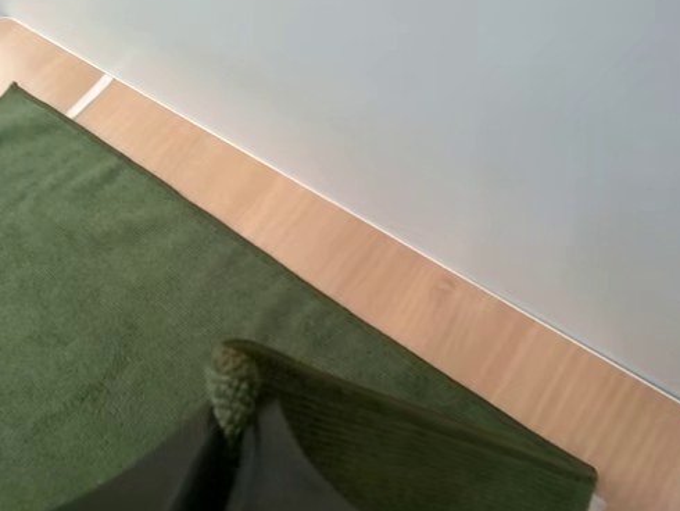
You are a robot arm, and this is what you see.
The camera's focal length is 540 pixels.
How far is the flat towel at (10, 296) beyond point (541, 10) as seen from the camera (inches)? Answer in a sentence. Answer: Measured from the camera, the flat towel at (10, 296) sits behind point (541, 10) by 8.5 in.
Along the viewing direction, how far away is point (46, 467) (inches)? Tell me briefly. Answer: Point (46, 467) is at a depth of 11.4 in.
How much extra distance from the camera does point (78, 493) have compared with point (160, 475) (inches)? Answer in a sentence. Answer: Seen from the camera, point (78, 493) lies further off than point (160, 475) by about 8.1 in.
Tell me the distance from the camera to point (269, 418). Measure in inches. Tell me briefly. Answer: The image puts point (269, 418) at a depth of 3.9 in.
Estimate how far from the lens point (659, 129) is. Measure in inches. Tell me briefly. Answer: Along the camera's viewing axis, point (659, 129) is 5.5 in out.
Please compute the straight-line distance between the flat towel at (10, 296) and point (46, 467). Measure in inches. Answer in a sentence. Answer: The vector from the flat towel at (10, 296) to point (46, 467) has a length of 4.9 in.
If I drew a straight line from point (78, 493) to point (541, 10), how long would it be (inches)? Answer in a sentence. Answer: A string stretched from point (78, 493) to point (541, 10) would measure 12.1 in.
What's the camera's distance to point (677, 463) (inches)? Tell me briefly. Answer: The camera depth at point (677, 463) is 9.6 in.
